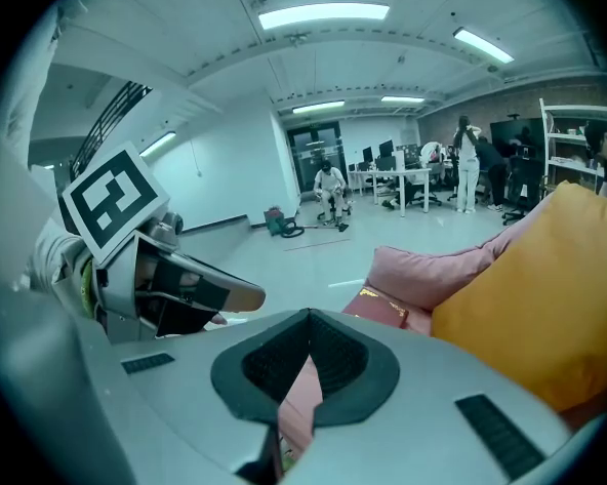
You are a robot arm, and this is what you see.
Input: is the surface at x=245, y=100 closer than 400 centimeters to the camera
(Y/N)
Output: Y
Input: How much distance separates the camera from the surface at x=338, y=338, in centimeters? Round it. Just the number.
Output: 8
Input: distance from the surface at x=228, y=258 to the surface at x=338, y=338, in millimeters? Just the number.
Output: 2458
